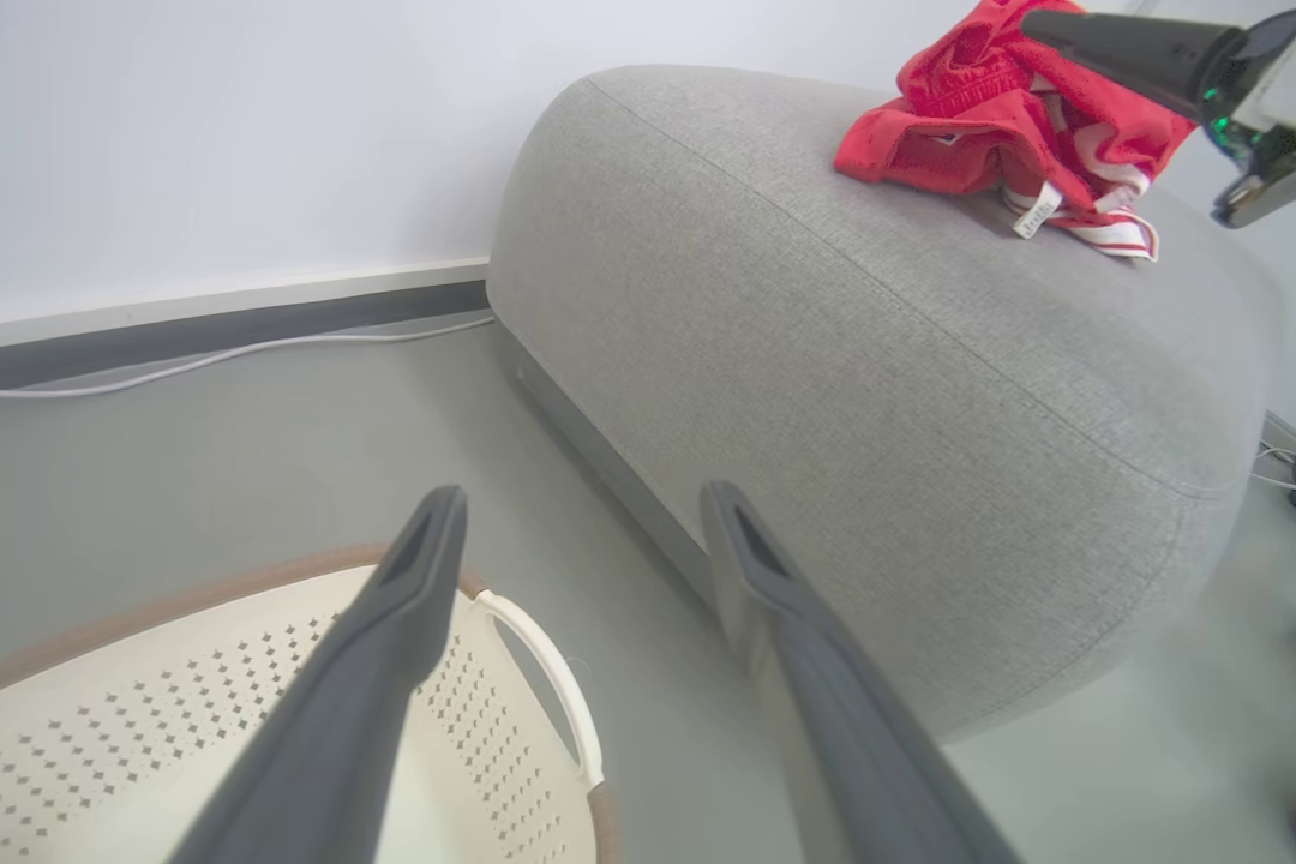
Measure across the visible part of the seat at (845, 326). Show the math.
Real size ≈ 54.8 cm
Edge pixels: (536, 123), (1213, 569)
Size in pixels = √((1213 - 536)² + (569 - 123)²) = 811 px
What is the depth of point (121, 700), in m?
0.303
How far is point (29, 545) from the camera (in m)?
0.417
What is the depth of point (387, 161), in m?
0.599
